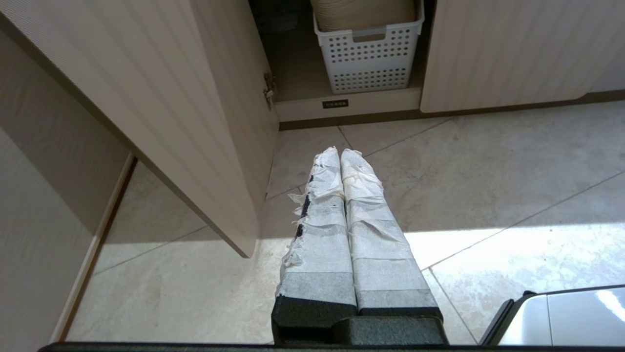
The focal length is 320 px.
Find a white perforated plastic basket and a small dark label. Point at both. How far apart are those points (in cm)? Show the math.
White perforated plastic basket: at (367, 65), depth ≈ 84.1 cm
Small dark label: at (330, 104), depth ≈ 88.6 cm
Difference in the image plane ≈ 13.5 cm
Depth difference = 88.6 − 84.1 = 4.5 cm
Total distance = √(difference in the image plane² + depth difference²) = √(13.5² + 4.5²) = 14.2 cm
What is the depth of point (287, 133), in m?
0.987
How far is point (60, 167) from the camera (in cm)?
76.3
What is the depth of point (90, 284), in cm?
81.0
